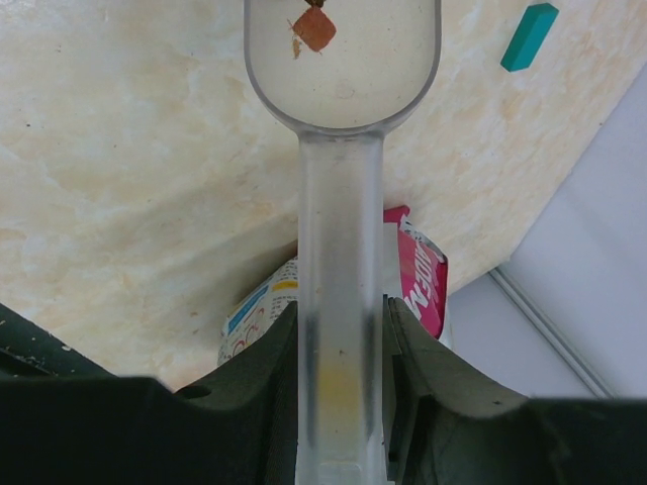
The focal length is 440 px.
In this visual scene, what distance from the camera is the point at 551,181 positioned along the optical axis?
68.8cm

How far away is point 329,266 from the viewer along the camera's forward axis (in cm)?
12.6

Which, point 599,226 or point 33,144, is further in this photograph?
point 599,226

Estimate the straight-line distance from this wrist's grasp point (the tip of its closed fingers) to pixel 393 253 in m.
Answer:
0.246

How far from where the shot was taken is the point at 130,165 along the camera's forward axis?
0.256m

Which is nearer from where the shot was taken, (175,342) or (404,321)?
(404,321)

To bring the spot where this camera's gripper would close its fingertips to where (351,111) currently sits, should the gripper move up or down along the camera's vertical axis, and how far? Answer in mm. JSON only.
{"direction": "up", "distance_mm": 54}

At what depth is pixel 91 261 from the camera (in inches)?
11.73

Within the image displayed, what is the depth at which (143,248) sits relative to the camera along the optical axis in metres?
0.314

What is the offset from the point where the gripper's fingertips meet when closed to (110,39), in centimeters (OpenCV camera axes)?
(-10.3, -11.0, 5.0)

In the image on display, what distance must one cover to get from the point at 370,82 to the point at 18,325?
317mm

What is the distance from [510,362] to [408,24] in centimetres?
92.8

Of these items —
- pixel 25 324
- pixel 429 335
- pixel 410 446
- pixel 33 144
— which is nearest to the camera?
pixel 410 446

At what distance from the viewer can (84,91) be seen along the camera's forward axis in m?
0.211

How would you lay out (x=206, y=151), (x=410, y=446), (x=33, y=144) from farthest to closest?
(x=206, y=151)
(x=33, y=144)
(x=410, y=446)

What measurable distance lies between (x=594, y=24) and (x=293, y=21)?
41.6 centimetres

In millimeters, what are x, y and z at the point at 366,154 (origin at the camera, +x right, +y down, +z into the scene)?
(12, -25, 123)

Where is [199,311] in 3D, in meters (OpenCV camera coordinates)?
(-0.118, 0.066, 0.424)

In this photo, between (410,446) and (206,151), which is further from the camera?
(206,151)

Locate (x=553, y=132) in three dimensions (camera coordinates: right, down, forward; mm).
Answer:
(295, -140, 541)

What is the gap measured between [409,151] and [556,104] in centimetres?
21.9

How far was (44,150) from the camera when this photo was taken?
22.3 cm

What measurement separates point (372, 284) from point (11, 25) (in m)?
0.176

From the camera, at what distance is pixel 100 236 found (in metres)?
0.286

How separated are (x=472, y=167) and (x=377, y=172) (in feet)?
1.320

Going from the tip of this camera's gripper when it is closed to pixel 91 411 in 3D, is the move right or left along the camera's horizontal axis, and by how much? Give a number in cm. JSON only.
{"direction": "left", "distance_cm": 2.6}

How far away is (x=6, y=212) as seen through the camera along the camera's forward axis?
0.783 feet
